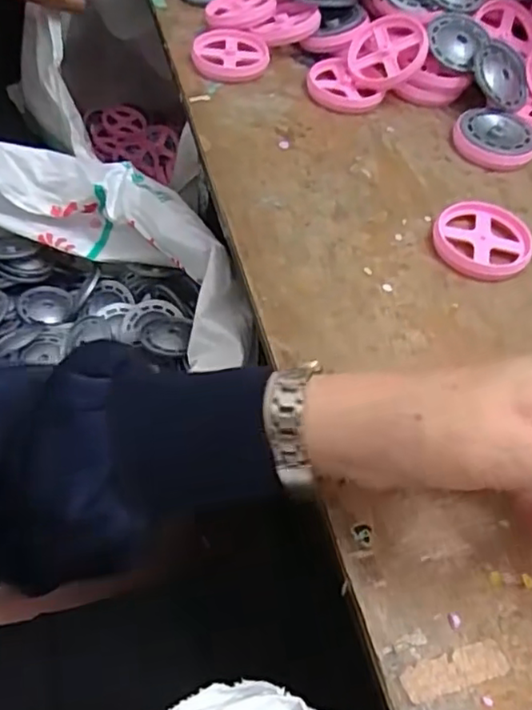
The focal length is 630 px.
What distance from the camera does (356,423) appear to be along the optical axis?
0.25 metres

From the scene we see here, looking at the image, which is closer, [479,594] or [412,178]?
[479,594]

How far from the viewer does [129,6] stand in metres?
0.74

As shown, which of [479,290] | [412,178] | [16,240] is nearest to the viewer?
[479,290]

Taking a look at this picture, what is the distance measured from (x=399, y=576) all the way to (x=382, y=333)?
146 millimetres

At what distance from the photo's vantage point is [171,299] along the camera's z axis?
1.838ft

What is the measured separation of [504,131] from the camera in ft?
1.64

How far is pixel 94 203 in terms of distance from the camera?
60.6 centimetres

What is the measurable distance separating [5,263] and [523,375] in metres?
0.52

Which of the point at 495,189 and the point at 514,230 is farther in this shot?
the point at 495,189

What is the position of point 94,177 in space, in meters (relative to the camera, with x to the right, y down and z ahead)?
(-0.159, -0.164, 0.581)

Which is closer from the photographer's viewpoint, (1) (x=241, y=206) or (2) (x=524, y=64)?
(1) (x=241, y=206)

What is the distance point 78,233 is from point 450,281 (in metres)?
0.38

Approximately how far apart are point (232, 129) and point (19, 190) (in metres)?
0.24

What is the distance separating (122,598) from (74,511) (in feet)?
0.67

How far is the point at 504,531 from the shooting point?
0.31m

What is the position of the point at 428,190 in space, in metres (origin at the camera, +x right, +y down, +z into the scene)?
(0.120, -0.122, 0.470)

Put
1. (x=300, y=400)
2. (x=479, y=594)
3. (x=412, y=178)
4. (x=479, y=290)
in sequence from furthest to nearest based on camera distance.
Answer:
(x=412, y=178) > (x=479, y=290) > (x=479, y=594) > (x=300, y=400)

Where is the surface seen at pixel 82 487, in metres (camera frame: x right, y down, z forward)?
(-0.079, 0.057, 0.269)

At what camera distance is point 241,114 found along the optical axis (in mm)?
500

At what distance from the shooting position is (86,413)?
270 millimetres

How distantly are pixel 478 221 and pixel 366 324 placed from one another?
0.13 m

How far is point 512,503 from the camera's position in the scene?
1.036 feet
